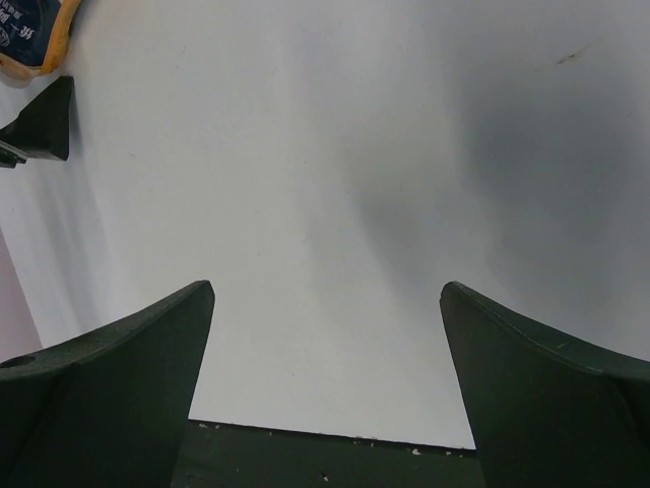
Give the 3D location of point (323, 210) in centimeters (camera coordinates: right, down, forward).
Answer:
(-0.4, -2.0, 22.6)

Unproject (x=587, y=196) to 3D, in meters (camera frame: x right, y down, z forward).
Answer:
(0.096, -0.019, 0.147)

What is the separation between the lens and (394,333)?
8.45 inches

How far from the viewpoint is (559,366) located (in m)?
0.074

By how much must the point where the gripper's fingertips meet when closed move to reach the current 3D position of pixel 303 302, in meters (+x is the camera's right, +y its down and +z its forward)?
(-0.016, 0.019, 0.103)

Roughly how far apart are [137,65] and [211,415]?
0.302 m

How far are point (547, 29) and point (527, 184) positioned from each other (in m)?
0.056

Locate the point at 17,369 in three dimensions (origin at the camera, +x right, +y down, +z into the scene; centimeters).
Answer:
(-5.7, 2.3, 7.2)

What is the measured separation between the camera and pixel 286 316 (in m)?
0.265

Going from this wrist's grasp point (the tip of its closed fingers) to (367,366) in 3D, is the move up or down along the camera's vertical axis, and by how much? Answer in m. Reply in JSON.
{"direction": "down", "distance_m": 0.053}

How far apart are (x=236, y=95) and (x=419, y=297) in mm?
166

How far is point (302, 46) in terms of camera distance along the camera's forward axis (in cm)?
21.0

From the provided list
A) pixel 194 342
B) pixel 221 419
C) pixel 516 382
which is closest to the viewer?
pixel 516 382

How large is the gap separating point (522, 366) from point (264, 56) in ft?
0.692

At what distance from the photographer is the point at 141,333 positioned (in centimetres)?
9.7

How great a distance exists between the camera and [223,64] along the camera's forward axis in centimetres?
24.9

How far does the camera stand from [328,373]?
25.3cm

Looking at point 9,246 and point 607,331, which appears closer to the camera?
point 607,331

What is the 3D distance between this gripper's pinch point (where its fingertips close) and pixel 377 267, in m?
0.068

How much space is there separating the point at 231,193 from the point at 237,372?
0.144m

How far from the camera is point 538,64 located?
0.147m

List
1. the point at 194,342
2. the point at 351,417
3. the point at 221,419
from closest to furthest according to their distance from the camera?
the point at 194,342 → the point at 351,417 → the point at 221,419

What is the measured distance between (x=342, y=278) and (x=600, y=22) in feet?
0.519

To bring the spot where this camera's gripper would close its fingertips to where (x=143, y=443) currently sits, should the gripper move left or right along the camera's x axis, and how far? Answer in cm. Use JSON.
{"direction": "left", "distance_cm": 4.5}

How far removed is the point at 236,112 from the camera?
0.825 feet

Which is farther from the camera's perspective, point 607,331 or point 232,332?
point 232,332

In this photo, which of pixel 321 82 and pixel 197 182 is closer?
pixel 321 82
